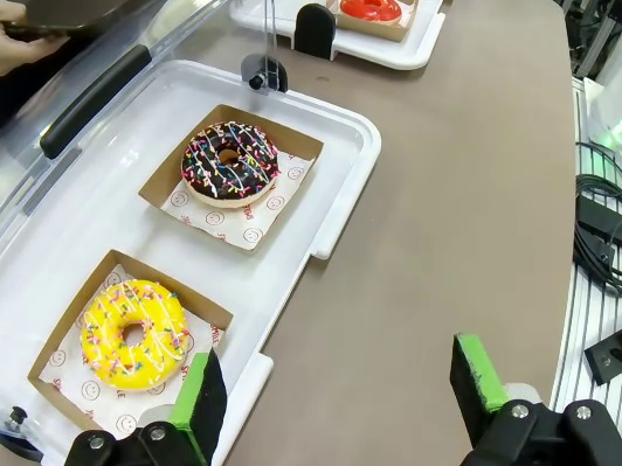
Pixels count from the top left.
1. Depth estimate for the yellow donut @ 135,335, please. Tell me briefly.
The distance between the lens and the yellow donut @ 135,335 is 0.331 m.
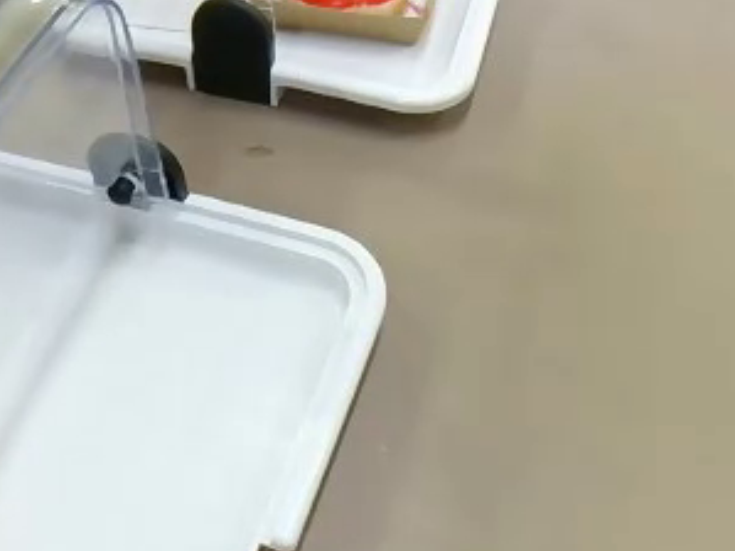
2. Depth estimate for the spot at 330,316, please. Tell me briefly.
The distance between the lens and the spot at 330,316 is 0.474 m.
